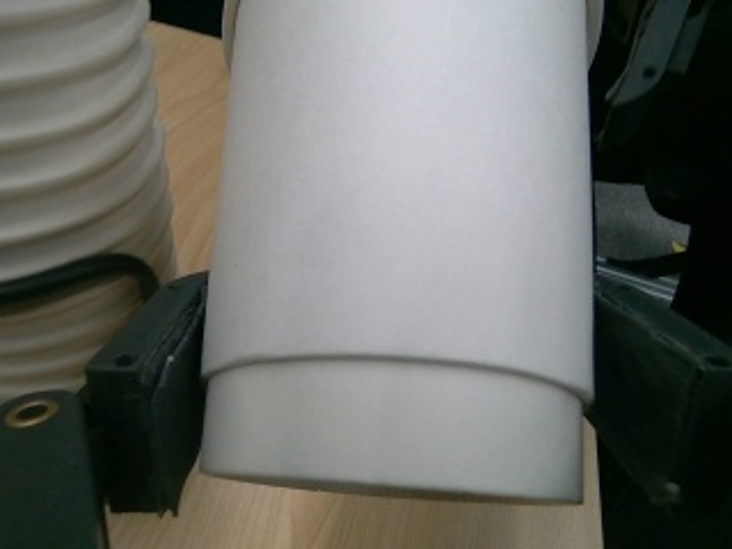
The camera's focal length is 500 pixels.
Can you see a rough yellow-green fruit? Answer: no
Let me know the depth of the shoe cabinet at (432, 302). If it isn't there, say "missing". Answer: missing
Give the pixel coordinates of any cup. If it isn't there, say "missing". Answer: (403, 229)
